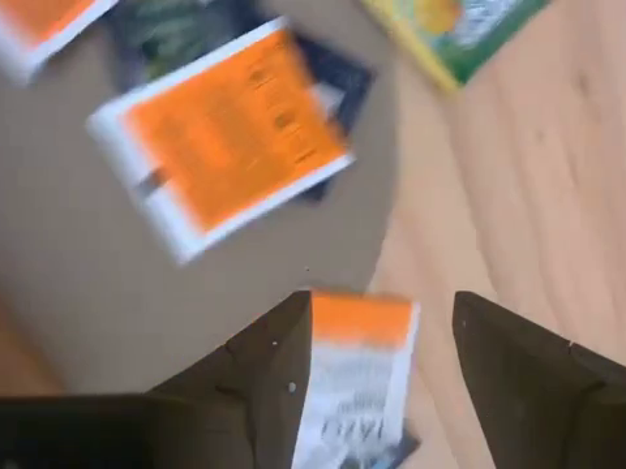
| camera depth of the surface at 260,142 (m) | 0.17 |
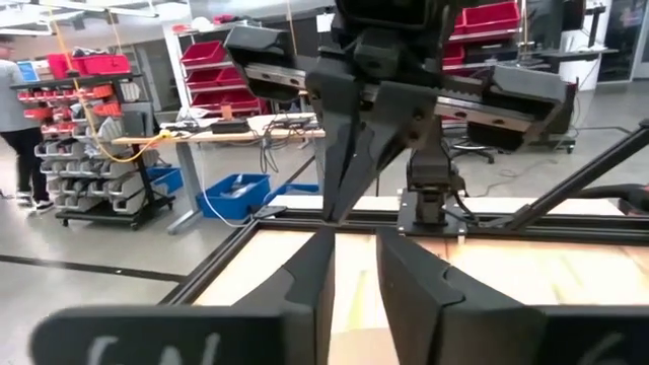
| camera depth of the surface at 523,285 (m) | 0.48 |
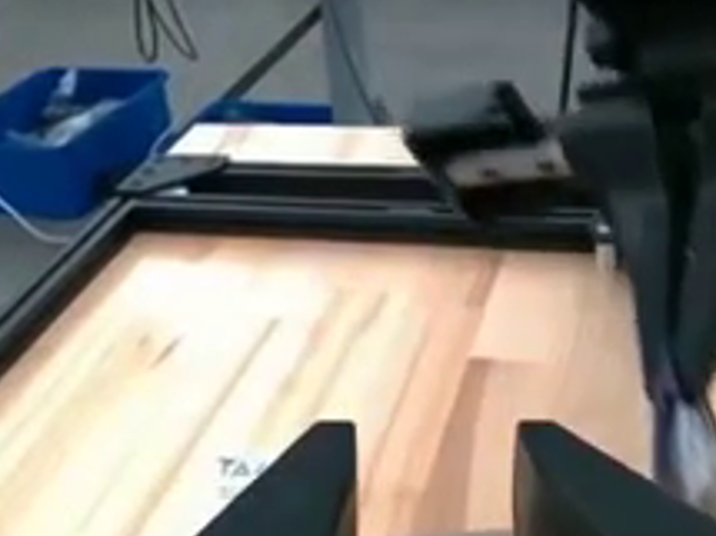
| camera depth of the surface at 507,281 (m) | 0.63 |
